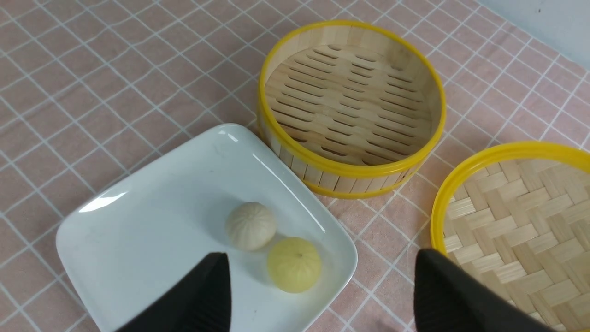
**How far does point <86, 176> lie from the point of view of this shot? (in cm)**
47.8 centimeters

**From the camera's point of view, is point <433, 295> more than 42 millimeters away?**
yes

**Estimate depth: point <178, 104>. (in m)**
0.541 meters

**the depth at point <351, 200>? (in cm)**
49.9 centimeters

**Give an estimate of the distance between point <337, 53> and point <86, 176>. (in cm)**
34.7 centimeters

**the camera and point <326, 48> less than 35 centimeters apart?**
no

